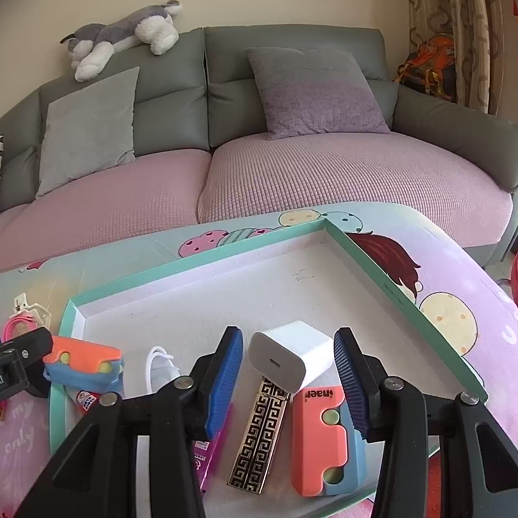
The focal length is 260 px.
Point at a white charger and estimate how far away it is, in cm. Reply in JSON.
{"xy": [291, 357], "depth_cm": 14.2}
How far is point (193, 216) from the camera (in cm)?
44.0
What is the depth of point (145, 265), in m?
0.280
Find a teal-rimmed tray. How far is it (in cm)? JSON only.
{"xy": [204, 257], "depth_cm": 24.4}
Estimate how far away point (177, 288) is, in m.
0.245
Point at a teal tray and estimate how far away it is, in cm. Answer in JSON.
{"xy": [388, 279], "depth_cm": 20.4}
